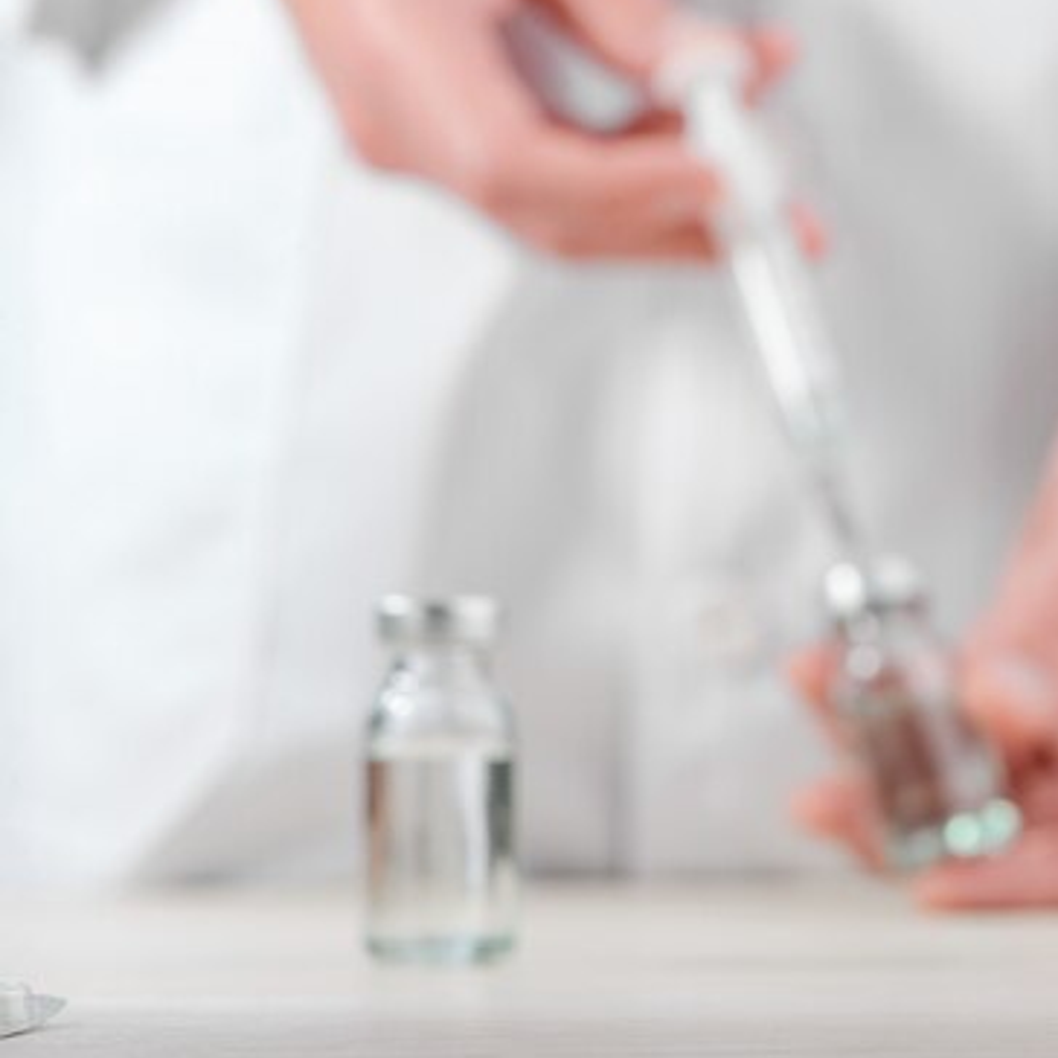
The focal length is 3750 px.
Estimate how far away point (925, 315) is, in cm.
66.9
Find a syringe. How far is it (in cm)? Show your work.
Pixel: (768, 260)
Opposite edges: (693, 27), (855, 556)
Apparent span = √((855 - 693)² + (556 - 27)²) = 553 px
Physical span ≈ 9.2 cm
Distance = focal length × physical span / apparent span = 3750 × 9.2 / 553 = 62.4 cm
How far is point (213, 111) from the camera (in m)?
0.66
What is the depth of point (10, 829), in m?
0.68
